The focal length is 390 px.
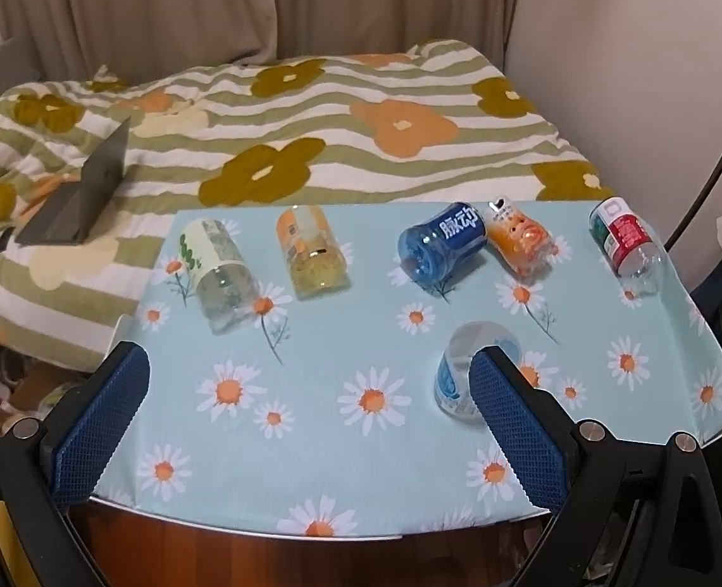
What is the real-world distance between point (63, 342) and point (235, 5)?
1278 mm

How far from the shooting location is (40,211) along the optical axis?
742 millimetres

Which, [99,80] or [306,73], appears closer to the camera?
[306,73]

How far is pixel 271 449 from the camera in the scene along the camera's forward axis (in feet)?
1.027

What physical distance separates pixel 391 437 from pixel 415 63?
1.371 m

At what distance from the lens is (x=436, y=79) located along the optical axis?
3.782 ft

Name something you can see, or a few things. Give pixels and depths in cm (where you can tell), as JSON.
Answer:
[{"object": "cup", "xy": [463, 368]}, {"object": "yellow bottle", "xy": [312, 252], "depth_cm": 37.6}, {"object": "green-label bottle", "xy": [216, 273], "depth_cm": 35.9}]

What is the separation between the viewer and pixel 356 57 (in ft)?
4.184

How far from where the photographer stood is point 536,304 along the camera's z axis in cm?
41.2

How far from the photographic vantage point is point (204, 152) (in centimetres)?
90.5

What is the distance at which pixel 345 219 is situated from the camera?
49.0 cm

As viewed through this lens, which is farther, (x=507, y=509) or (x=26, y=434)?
(x=507, y=509)

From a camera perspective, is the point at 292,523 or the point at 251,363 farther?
the point at 251,363

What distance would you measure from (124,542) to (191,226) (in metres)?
0.982

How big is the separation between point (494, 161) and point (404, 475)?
0.749m

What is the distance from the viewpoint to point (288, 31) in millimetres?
1258

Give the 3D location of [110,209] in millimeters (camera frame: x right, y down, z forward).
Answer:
(-597, -186, 780)

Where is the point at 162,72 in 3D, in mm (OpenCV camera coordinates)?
(-829, -920, 1298)
